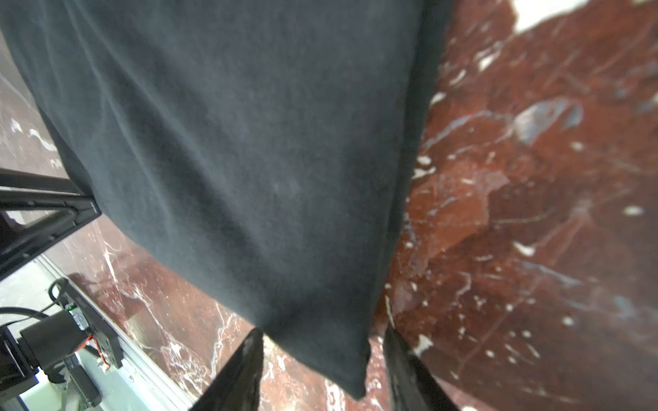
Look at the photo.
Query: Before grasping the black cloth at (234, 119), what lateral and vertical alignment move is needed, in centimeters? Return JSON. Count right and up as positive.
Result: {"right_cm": -2.7, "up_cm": 7.8}
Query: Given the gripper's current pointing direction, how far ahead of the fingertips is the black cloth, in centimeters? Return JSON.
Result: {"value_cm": 1.7}
